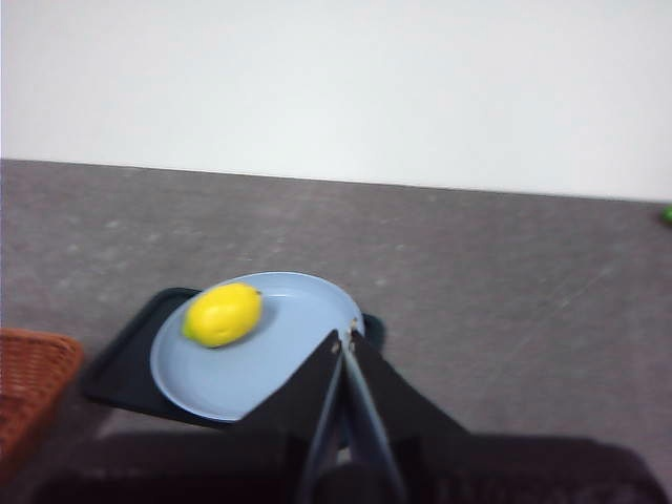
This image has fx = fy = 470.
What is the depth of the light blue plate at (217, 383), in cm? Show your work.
Physical size ≈ 19.8 cm
Edge pixels: (164, 394), (326, 281)
Size in the image = √((326 − 164)² + (394 − 281)²) = 198 px
Depth = focal length × physical size ÷ size in the image = 470 × 19.8 ÷ 198 = 47.0 cm
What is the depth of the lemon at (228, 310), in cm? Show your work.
Physical size ≈ 8.0 cm
Edge pixels: (184, 333), (260, 295)
Size in the image = √((260 − 184)² + (333 − 295)²) = 85 px
Depth = focal length × physical size ÷ size in the image = 470 × 8.0 ÷ 85 = 44.2 cm
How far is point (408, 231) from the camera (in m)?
0.677
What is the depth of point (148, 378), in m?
0.451
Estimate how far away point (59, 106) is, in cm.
83.6
